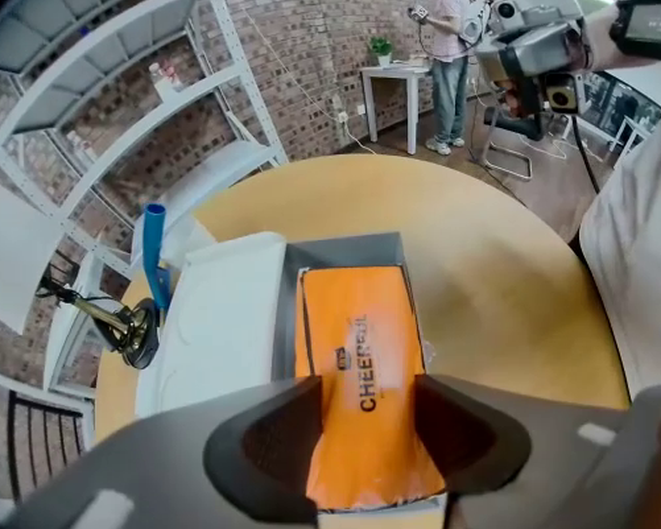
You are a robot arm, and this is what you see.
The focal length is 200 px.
How far away from the viewer does the orange pack at [352, 329] sit? [inches] Spell it out.
Four inches
Of point [203, 155] and point [265, 214], is the latter farther from the camera?
No
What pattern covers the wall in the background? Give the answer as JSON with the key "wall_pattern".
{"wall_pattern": "brick"}
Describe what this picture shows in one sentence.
A gripper's dark jaws are at an orange package in a grey box on a round wooden table, with metal shelving, a brick-patterned wall and people in the room around it.
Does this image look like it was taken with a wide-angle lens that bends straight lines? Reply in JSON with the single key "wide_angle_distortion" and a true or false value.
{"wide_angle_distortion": true}
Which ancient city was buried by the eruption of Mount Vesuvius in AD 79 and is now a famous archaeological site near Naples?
Pompeii
